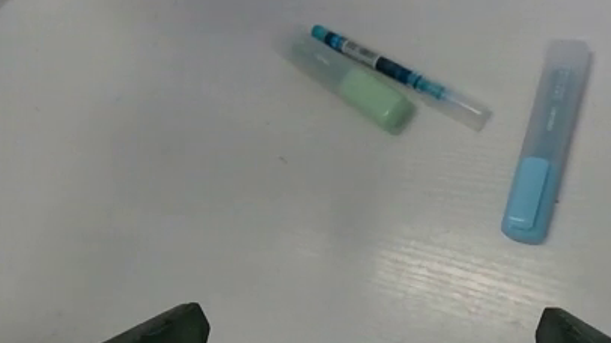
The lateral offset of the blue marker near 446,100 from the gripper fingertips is 1.5 inches right.
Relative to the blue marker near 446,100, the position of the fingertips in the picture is lower.
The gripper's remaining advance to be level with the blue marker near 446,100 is 8.8 inches.
